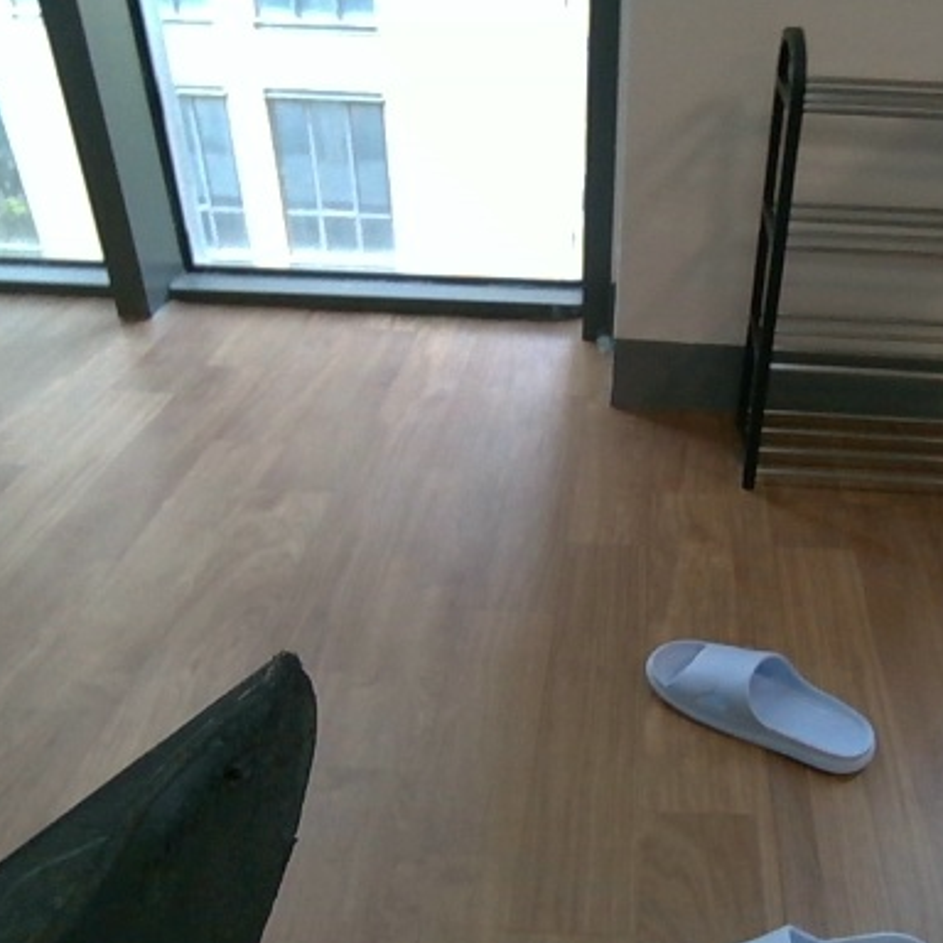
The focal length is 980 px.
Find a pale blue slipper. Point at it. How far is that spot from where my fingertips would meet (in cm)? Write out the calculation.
Where the fingertips would meet: pixel (701, 688), depth ≈ 10.2 cm
Pale blue slipper: pixel (750, 696), depth ≈ 82.1 cm
Forward = object depth − fingertip depth = 82.1 − 10.2 = 71.9 cm
Right of the fingertips ≈ 10.4 cm
Down from the fingertips ≈ 15.8 cm
Distance = √(forward² + right² + down²) = √(71.9² + 10.4² + 15.8²) = 74.3 cm
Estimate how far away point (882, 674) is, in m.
0.916
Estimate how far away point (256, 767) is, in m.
0.086
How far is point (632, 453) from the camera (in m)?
1.241
